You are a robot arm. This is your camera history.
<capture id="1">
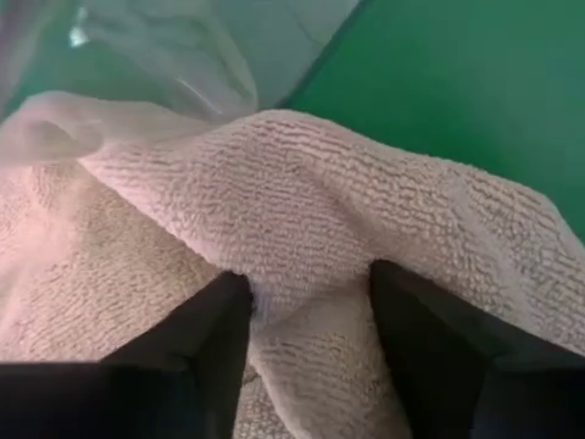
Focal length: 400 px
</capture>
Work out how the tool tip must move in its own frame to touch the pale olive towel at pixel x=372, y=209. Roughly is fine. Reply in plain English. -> Estimate: 15 mm to the right, 23 mm up and 0 mm forward.
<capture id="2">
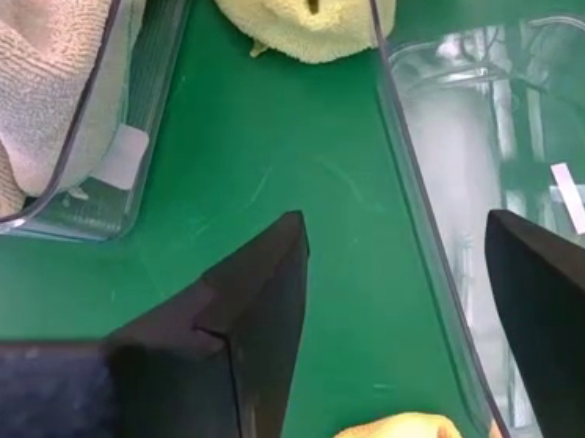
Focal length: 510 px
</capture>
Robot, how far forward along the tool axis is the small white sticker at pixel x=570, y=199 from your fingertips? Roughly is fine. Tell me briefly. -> 168 mm.
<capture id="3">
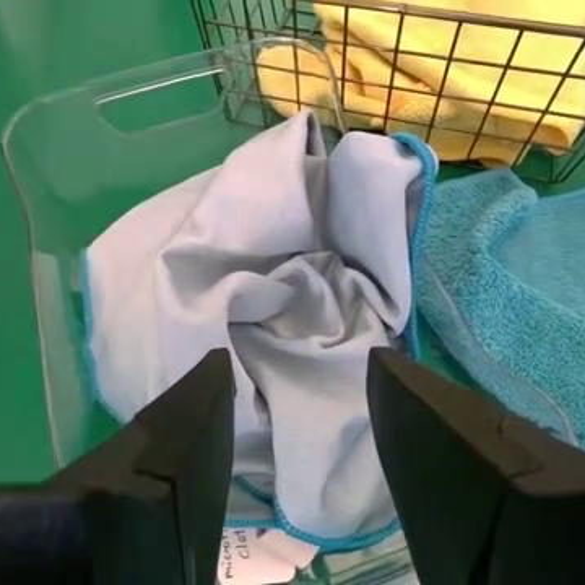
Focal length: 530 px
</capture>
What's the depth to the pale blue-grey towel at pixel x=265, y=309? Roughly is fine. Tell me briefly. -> Maybe 234 mm.
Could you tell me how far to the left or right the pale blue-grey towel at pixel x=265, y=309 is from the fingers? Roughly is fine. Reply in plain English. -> 3 mm to the left to line up with the pale blue-grey towel at pixel x=265, y=309.
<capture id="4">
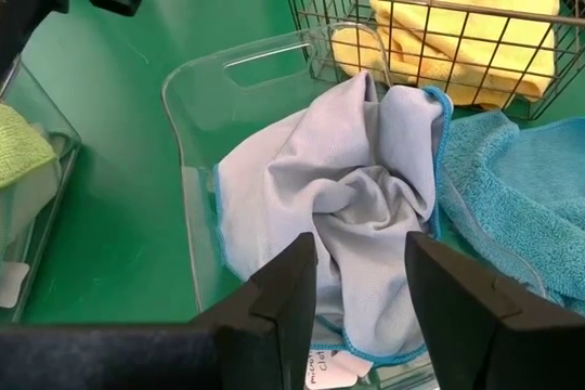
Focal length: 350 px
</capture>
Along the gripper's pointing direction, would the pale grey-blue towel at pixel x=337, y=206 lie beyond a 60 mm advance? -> yes
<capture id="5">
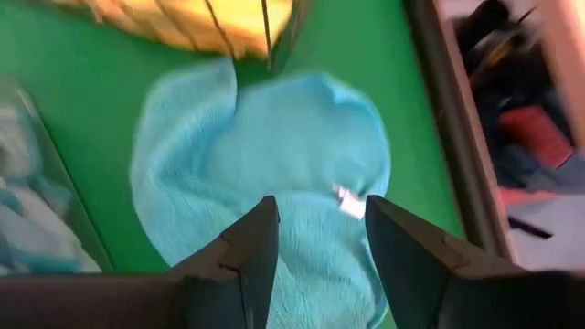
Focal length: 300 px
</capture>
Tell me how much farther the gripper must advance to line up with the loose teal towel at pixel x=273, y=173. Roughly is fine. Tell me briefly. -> It's 113 mm.
